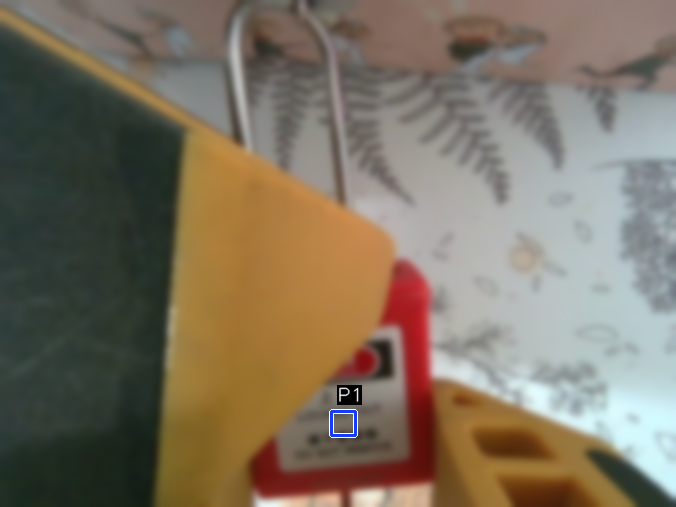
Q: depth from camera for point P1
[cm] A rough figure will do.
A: Approximately 7 cm
